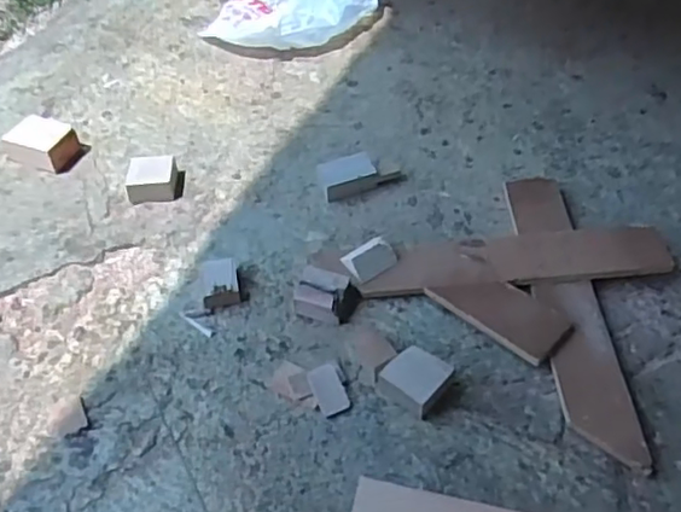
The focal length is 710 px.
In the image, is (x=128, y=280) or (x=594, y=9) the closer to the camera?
(x=128, y=280)

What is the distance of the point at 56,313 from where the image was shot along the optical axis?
0.771 m

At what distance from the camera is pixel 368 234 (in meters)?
0.825

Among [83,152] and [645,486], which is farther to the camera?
[83,152]

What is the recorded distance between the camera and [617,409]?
65.1cm

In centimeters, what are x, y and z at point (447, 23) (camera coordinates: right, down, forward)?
(16.4, -35.7, 109.5)

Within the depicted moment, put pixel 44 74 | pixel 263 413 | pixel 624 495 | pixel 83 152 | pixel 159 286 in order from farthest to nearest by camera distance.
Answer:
pixel 44 74, pixel 83 152, pixel 159 286, pixel 263 413, pixel 624 495

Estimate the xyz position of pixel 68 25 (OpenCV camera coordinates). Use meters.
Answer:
(-0.429, -0.363, 1.124)

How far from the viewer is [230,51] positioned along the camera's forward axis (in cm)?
107.1

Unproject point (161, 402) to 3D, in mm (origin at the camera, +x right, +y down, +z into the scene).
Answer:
(-175, 143, 696)

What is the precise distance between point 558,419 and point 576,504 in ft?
0.259

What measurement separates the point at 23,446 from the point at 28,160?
0.410 m

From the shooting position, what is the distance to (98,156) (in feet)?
3.027

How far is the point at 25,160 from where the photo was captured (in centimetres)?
92.3

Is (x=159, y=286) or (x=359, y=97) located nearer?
(x=159, y=286)

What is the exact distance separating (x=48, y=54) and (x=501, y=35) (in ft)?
2.246

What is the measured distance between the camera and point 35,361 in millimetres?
726

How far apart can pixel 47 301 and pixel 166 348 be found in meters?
0.155

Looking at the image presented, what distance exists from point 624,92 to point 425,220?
36.4 centimetres

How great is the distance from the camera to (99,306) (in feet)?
2.540

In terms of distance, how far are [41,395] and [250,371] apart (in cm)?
20.5

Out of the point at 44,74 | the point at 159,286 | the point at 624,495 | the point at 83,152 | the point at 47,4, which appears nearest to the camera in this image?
the point at 624,495

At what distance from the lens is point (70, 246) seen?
32.36 inches
